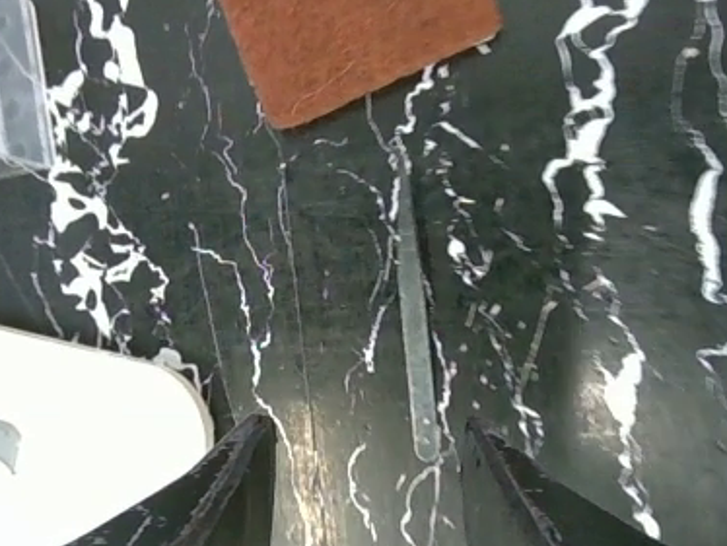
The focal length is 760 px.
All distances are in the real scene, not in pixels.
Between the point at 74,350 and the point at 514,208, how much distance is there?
7.59 inches

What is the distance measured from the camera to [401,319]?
0.308 metres

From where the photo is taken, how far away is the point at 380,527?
12.11 inches

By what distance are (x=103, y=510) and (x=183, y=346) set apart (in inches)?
3.28

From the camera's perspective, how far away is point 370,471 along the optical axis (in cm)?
30.9

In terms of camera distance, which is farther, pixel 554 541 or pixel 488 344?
pixel 488 344

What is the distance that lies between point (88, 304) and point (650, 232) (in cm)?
23.9

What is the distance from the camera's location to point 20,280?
1.146 ft

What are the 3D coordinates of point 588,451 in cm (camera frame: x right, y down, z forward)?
(8.7, 7.0, 28.9)

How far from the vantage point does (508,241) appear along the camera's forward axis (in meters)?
0.299

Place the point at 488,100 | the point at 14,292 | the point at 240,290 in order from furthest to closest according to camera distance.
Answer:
1. the point at 14,292
2. the point at 240,290
3. the point at 488,100

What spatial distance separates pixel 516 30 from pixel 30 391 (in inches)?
10.09

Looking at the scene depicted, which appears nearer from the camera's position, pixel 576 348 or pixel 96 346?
pixel 576 348

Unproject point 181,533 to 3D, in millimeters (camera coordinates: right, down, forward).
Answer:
(-21, 30, 87)

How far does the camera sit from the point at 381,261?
0.310m

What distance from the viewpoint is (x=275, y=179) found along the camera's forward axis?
322 millimetres

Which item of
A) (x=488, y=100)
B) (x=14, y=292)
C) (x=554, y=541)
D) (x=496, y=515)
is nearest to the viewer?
(x=554, y=541)

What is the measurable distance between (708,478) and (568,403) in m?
0.059

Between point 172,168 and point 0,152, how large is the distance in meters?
0.067

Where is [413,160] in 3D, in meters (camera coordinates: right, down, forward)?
(0.020, -0.044, 0.308)

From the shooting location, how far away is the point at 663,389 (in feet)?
0.930

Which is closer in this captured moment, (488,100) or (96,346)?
(488,100)

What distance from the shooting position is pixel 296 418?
31.7 cm
